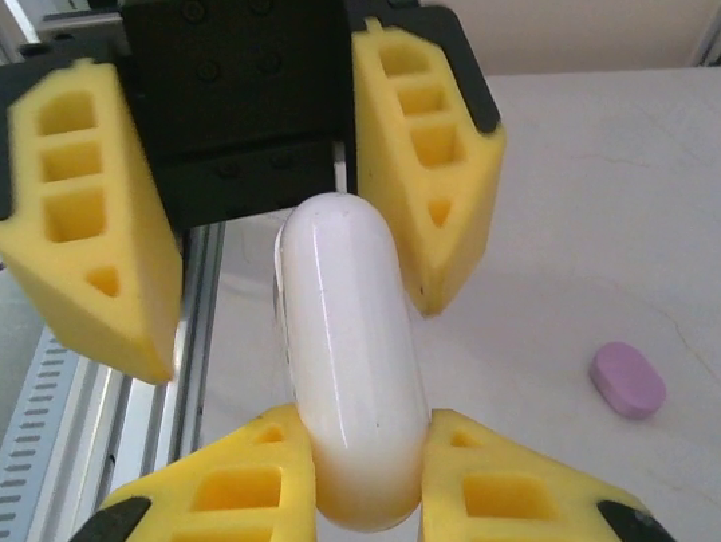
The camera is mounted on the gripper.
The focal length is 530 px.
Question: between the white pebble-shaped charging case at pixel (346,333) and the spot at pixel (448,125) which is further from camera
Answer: the spot at pixel (448,125)

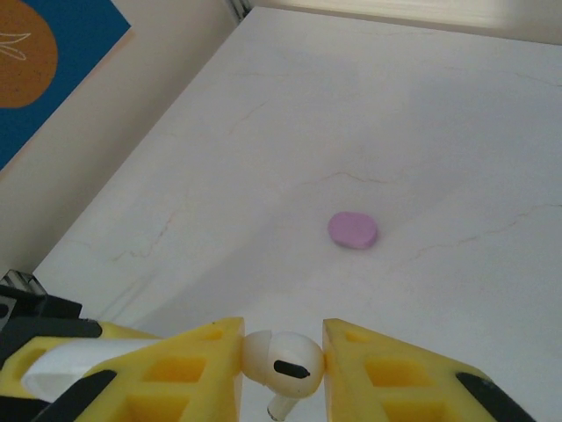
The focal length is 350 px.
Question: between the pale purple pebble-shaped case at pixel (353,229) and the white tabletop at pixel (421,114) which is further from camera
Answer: the white tabletop

